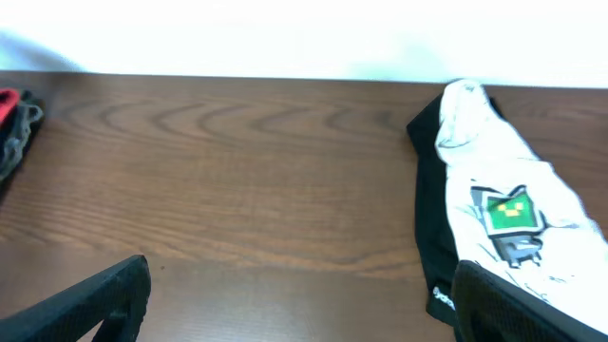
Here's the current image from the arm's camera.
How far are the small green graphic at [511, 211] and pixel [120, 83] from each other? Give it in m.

~0.740 m

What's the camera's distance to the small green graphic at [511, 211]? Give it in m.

~0.437 m

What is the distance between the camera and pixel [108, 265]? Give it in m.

~0.499 m

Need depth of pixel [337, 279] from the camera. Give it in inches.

~18.2 in

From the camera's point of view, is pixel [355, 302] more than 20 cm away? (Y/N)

Y

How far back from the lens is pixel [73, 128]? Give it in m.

~0.600 m

